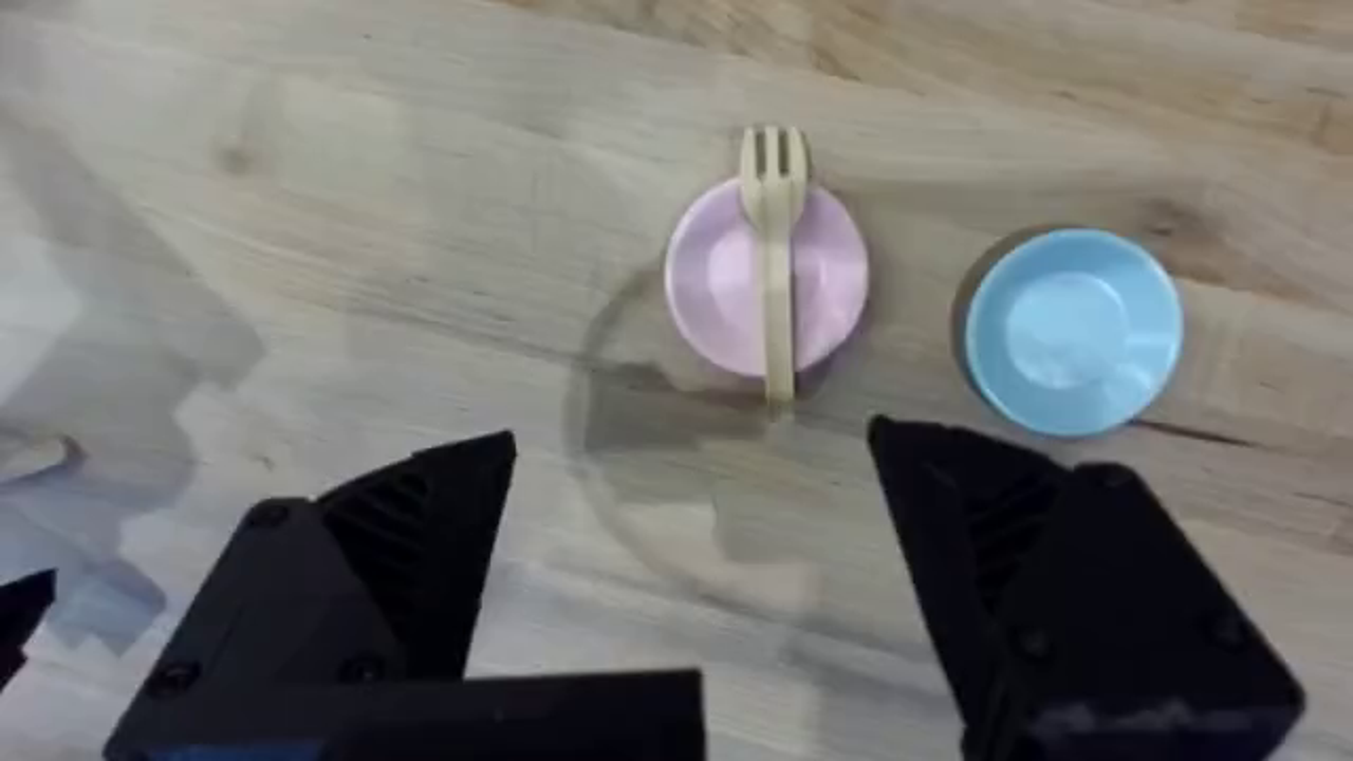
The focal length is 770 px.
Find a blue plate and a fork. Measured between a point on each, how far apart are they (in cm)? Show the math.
Blue plate: pixel (1072, 330), depth ~ 29.8 cm
Fork: pixel (772, 252), depth ~ 30.3 cm
Offset across the image ~ 11.9 cm
Depth offset = 30.3 - 29.8 = 0.5 cm
Distance = sqrt(offset across the image**2 + depth offset**2) = sqrt(11.9**2 + 0.5**2) = 11.9 cm
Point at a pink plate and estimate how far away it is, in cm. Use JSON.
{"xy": [728, 275], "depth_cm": 30.8}
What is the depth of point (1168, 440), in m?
0.307
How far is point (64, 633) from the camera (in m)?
0.369
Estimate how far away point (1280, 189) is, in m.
0.290
